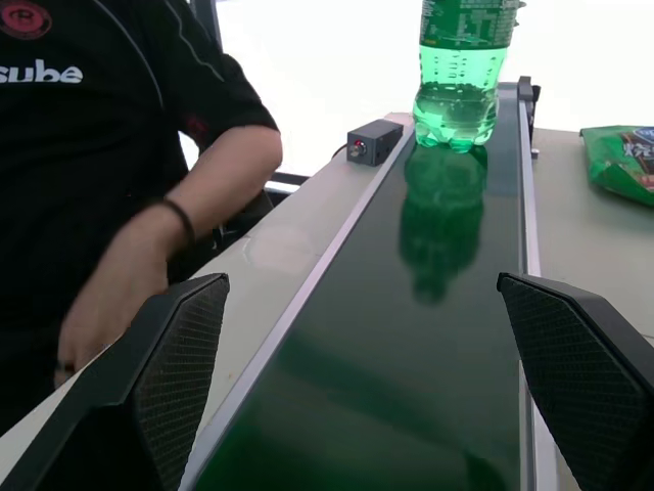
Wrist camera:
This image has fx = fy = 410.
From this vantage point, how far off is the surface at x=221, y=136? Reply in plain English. The distance between the lens and the surface at x=221, y=136 is 20.7 inches.
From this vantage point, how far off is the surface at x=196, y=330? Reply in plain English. The distance between the lens and the surface at x=196, y=330 is 3.2 inches.
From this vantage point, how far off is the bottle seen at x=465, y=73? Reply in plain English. The distance between the lens and the bottle seen at x=465, y=73 is 10.9 inches.
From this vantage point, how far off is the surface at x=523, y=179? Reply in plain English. The distance between the lens and the surface at x=523, y=179 is 10.2 inches.
